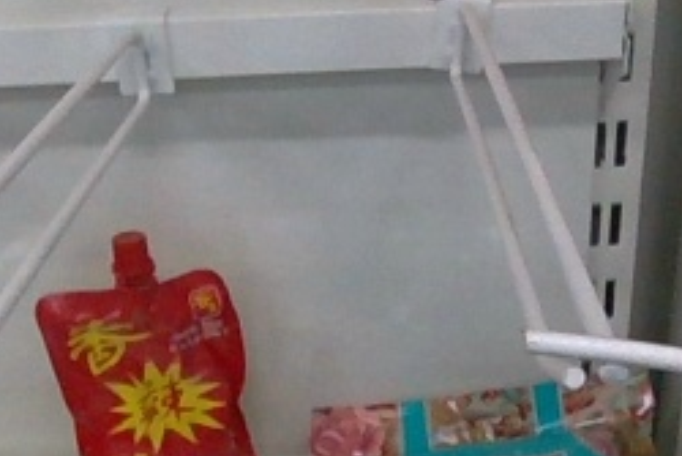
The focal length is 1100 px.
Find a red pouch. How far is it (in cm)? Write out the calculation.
Location: (143, 350)
Opposite edges: (68, 408), (244, 351)
Apparent size = √((244 − 68)² + (408 − 351)²) = 185 px
Actual size ≈ 9.3 cm
Distance from the camera = focal length × actual size ÷ apparent size = 1100 × 9.3 ÷ 185 = 55.3 cm
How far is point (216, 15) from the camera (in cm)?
49.6
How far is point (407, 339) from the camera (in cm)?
62.4
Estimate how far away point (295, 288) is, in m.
0.598
